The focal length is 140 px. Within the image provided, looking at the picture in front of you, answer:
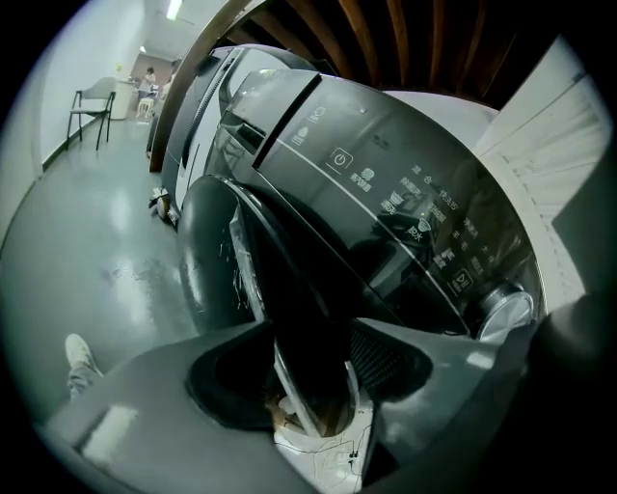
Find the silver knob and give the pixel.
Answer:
(501, 309)

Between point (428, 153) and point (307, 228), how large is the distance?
4.52 inches

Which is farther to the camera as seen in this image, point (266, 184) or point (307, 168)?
point (266, 184)

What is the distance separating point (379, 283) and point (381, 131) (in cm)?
12.0

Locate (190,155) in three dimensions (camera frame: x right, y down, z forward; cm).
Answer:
(-48.2, -37.2, 43.2)

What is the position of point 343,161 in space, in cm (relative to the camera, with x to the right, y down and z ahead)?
(2.7, -6.9, 10.6)

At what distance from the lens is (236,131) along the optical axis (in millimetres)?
168

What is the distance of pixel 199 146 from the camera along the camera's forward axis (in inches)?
16.07

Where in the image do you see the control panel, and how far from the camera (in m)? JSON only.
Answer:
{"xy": [406, 203], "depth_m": 0.090}

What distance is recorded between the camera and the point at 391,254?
0.333ft

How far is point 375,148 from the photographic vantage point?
92 millimetres

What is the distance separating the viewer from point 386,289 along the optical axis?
108mm

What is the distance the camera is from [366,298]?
0.382ft

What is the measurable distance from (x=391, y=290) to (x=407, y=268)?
22 mm

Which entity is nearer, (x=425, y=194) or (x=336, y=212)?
(x=425, y=194)

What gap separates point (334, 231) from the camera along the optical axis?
0.121m

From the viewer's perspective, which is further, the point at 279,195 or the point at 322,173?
the point at 279,195

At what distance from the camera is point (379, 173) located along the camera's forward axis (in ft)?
0.312

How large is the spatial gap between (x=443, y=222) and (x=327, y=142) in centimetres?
11.1
